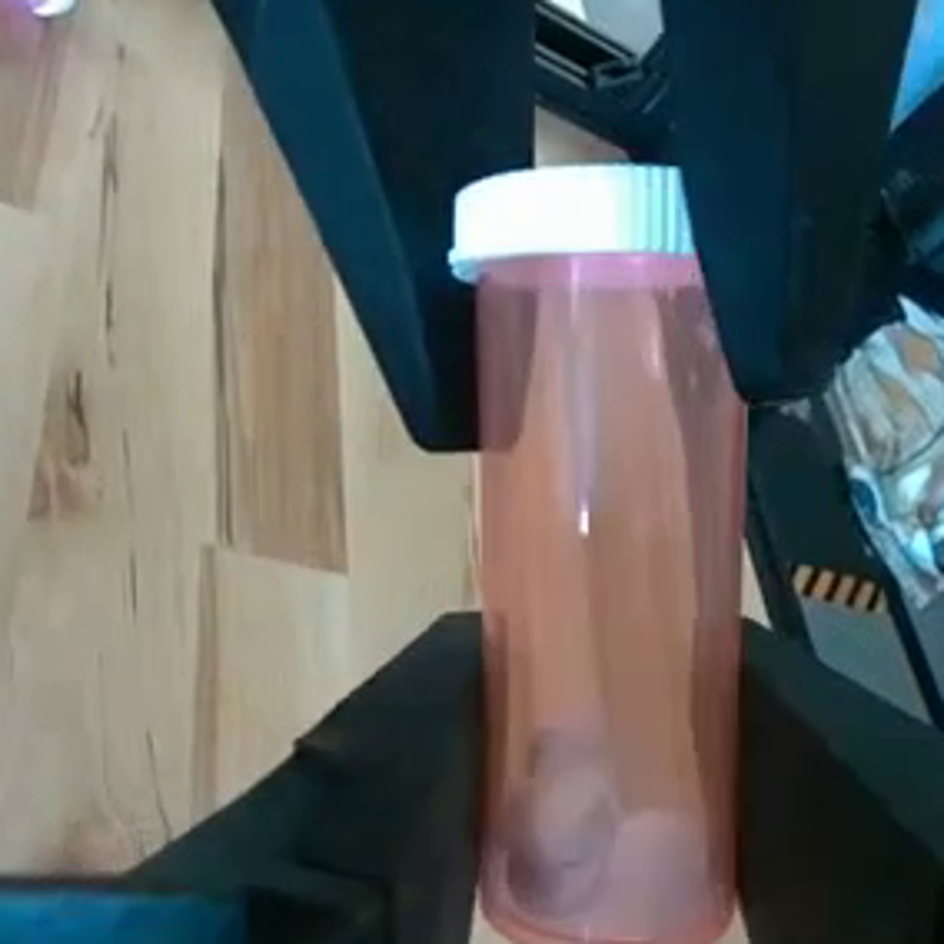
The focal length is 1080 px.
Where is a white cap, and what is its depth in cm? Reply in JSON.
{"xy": [580, 207], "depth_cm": 8.5}
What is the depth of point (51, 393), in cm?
28.6
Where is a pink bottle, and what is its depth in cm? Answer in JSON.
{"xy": [609, 400], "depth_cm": 8.7}
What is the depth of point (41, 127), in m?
0.338
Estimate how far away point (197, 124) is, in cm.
38.4
